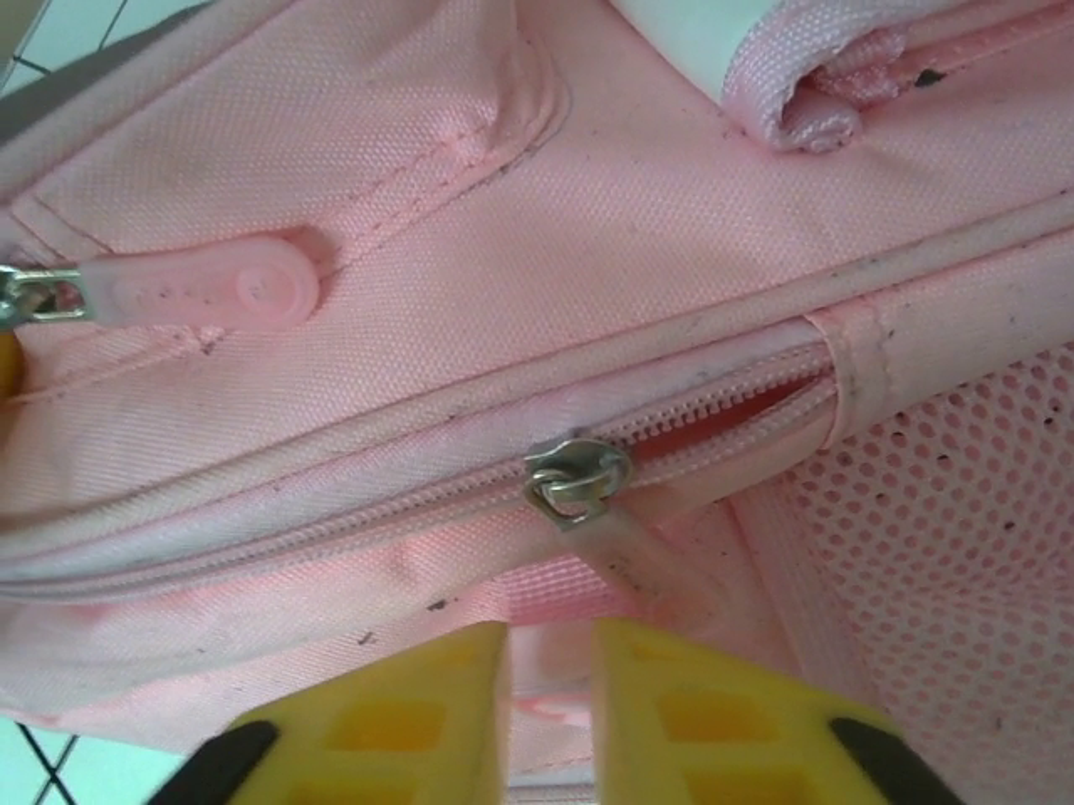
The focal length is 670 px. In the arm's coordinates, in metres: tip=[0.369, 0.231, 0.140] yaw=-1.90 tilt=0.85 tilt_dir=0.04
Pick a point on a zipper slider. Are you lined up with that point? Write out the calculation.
Zipper slider: at (252, 284)
Going straight down, the gripper lands at: (583, 650)
Gap right in the picture ≈ -0.036 m
Gap up in the picture ≈ 0.052 m
Picture right, in the arm's axes = (cos(yaw), sin(yaw)) = (cos(-1.90), sin(-1.90)) = (-0.323, -0.946)
Picture up, in the arm's axes = (-sin(yaw), cos(yaw)) = (0.946, -0.323)
Move = gap right * picture right + gap up * picture up = -0.036 * (-0.323, -0.946) + 0.052 * (0.946, -0.323) = (0.061, 0.017) m
Target = tip + move = (0.369, 0.231) + (0.061, 0.017) = (0.430, 0.248) m
Length of the move = sqrt(0.061^2 + 0.017^2) = 0.063 m
Lined up (within 0.02 m)? 0.063 >= 0.02, so no
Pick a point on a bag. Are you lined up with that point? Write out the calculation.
Bag: at (695, 368)
Going straight down, the gripper lands at: (583, 650)
Gap right in the picture ≈ 0.025 m
Gap up in the picture ≈ 0.036 m
Picture right, in the arm's axes = (cos(yaw), sin(yaw)) = (cos(-1.90), sin(-1.90)) = (-0.323, -0.946)
Picture up, in the arm's axes = (-sin(yaw), cos(yaw)) = (0.946, -0.323)
Move = gap right * picture right + gap up * picture up = 0.025 * (-0.323, -0.946) + 0.036 * (0.946, -0.323) = (0.026, -0.035) m
Target = tip + move = (0.369, 0.231) + (0.026, -0.035) = (0.395, 0.196) m
Length of the move = sqrt(0.026^2 + (-0.035)^2) = 0.044 m
Lined up (within 0.02 m)? 0.044 >= 0.02, so no
